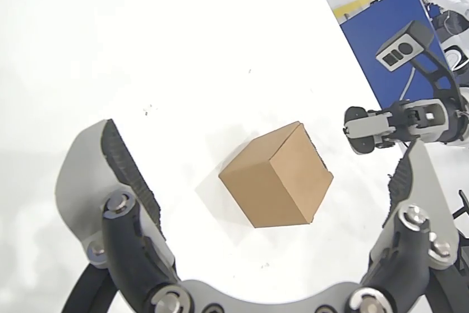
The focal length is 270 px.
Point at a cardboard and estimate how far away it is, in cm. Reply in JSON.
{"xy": [278, 180], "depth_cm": 26.5}
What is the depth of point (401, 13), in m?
1.360
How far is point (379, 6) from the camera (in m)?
1.409
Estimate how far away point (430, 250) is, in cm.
7.4
